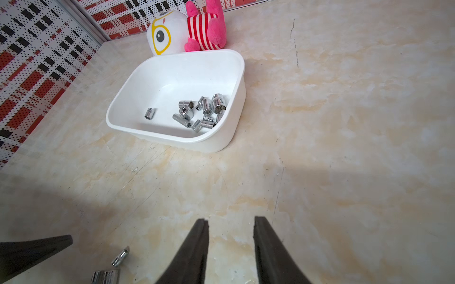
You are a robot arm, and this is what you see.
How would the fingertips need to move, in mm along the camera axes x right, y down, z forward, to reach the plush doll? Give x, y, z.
(-128, -271, 255)
